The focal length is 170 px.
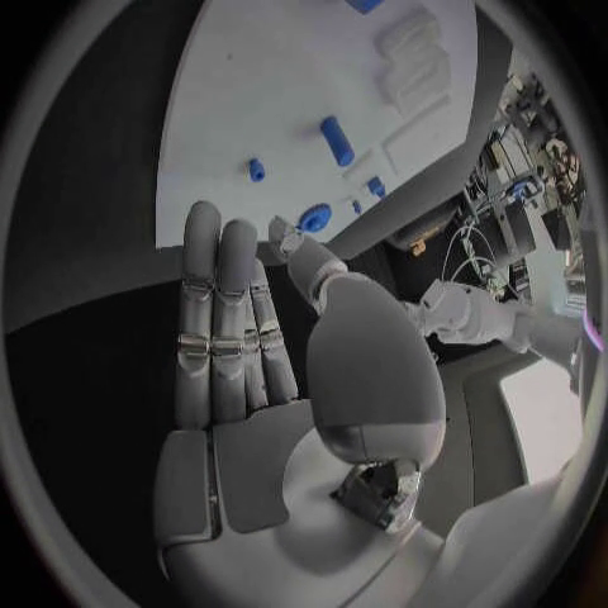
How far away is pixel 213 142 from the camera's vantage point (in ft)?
0.34

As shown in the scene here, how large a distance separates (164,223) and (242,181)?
9.6 cm

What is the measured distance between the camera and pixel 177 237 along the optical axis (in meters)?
0.18

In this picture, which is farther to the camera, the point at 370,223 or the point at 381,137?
the point at 370,223

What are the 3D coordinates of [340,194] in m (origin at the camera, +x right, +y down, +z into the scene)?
(0.070, -0.148, 0.263)

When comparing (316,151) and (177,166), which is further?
(316,151)

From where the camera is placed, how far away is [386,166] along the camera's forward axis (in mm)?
222

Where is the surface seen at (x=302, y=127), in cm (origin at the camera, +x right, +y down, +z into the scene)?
(0.3, -13.0, 12.5)

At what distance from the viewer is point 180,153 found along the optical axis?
0.09m

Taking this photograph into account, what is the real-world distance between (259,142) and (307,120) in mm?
46

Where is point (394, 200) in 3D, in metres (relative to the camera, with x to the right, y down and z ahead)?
(0.248, -0.213, 0.371)

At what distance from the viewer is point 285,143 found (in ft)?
0.45

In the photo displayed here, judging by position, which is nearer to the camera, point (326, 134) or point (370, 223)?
point (326, 134)

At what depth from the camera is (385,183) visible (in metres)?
0.27

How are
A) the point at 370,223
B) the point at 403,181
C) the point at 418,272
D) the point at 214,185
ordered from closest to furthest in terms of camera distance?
the point at 214,185 < the point at 403,181 < the point at 370,223 < the point at 418,272

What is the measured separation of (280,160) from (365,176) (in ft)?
0.51

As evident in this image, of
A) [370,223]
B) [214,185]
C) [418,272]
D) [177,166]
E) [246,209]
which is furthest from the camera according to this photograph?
[418,272]

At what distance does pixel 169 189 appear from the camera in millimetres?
115

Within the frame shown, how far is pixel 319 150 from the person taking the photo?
0.16m

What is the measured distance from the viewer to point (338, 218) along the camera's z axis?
0.35 meters

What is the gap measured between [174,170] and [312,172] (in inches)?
6.22

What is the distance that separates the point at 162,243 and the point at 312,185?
0.21m

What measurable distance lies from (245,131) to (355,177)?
187 millimetres
